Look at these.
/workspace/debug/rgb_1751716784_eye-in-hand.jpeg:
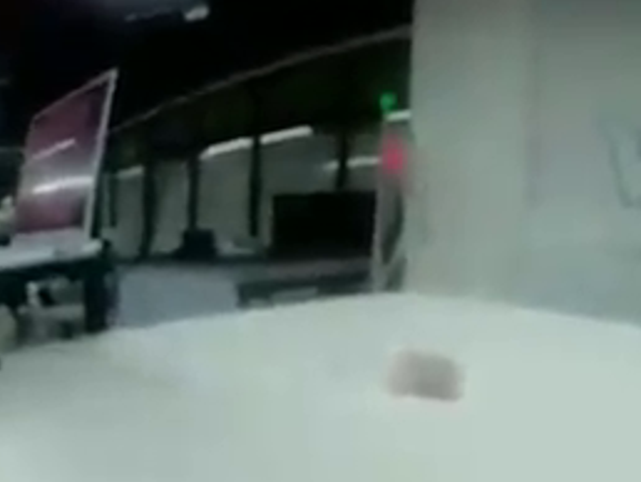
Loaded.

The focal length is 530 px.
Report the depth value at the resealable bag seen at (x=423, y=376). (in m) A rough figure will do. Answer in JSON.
{"estimate_m": 0.5}

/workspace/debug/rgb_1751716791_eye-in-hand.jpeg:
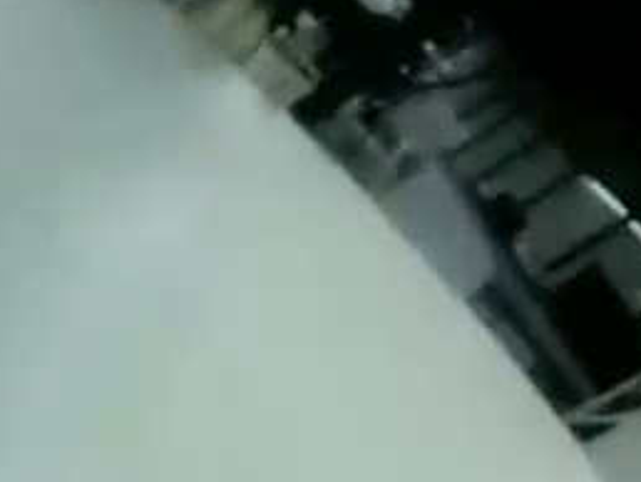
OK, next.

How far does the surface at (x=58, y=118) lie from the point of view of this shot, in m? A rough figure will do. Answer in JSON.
{"estimate_m": 0.2}

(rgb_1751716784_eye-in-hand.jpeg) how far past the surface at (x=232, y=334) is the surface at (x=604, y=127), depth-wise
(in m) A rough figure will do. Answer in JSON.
{"estimate_m": 1.8}

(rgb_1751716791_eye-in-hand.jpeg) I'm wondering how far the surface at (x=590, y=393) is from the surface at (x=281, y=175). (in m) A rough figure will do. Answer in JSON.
{"estimate_m": 2.4}

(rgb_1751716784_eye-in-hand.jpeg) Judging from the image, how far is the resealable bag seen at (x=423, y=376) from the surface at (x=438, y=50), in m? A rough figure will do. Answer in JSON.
{"estimate_m": 2.8}

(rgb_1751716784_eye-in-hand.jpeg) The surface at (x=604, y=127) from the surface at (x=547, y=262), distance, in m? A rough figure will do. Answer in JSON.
{"estimate_m": 0.8}

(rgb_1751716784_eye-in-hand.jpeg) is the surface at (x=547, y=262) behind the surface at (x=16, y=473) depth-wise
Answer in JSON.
{"estimate": true}

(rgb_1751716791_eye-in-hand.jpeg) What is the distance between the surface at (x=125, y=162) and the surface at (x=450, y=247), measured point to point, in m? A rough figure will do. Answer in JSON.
{"estimate_m": 2.1}

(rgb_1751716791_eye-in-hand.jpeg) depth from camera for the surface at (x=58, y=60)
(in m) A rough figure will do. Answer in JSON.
{"estimate_m": 0.2}

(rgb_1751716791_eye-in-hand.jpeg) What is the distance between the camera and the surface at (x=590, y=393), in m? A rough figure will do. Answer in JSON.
{"estimate_m": 2.2}

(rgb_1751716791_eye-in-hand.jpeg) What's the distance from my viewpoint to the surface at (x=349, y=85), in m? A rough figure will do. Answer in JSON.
{"estimate_m": 0.6}

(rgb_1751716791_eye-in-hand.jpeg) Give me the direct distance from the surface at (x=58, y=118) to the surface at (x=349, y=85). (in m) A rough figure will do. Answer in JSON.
{"estimate_m": 0.4}

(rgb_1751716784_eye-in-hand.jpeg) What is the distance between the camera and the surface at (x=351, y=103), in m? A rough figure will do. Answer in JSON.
{"estimate_m": 3.8}

